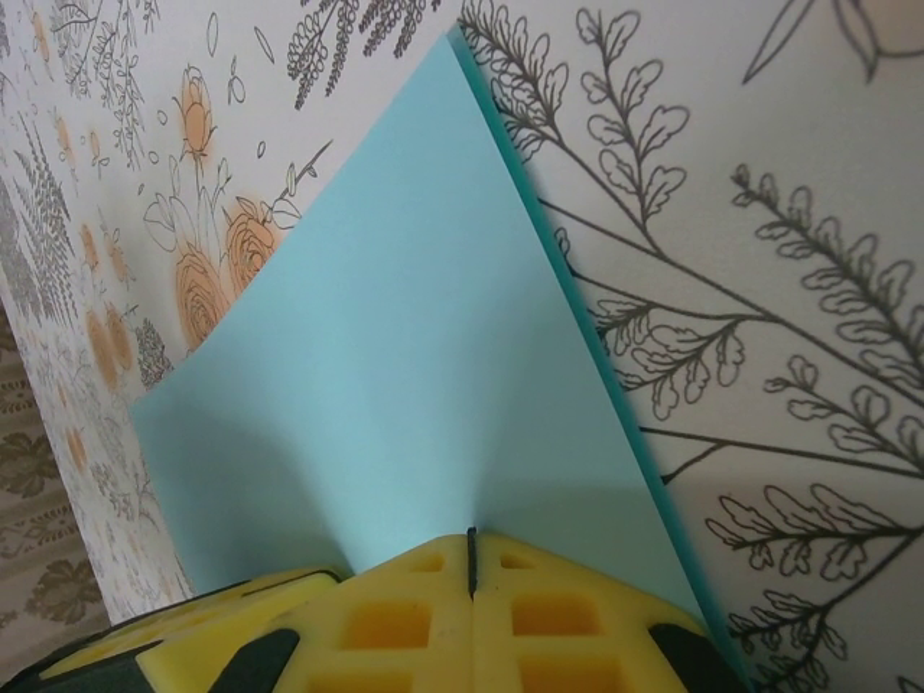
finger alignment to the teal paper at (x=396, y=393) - 1.3 centimetres left, 2.2 centimetres up.
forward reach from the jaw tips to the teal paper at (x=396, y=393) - 1.7 centimetres.
